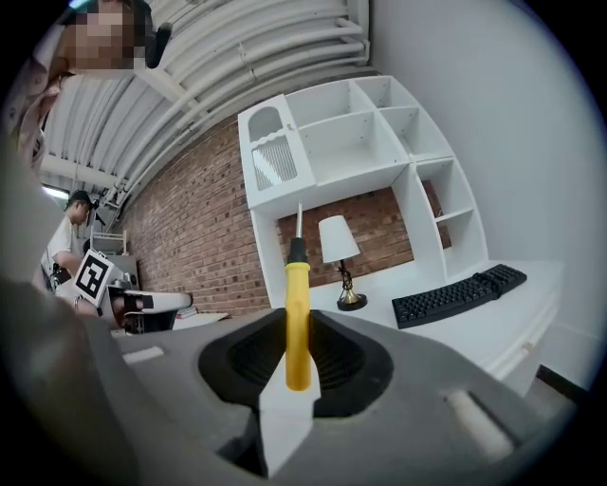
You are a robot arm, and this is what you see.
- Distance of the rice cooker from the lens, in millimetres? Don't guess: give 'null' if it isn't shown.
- null
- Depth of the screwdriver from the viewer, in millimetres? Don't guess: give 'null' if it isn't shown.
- 100 mm
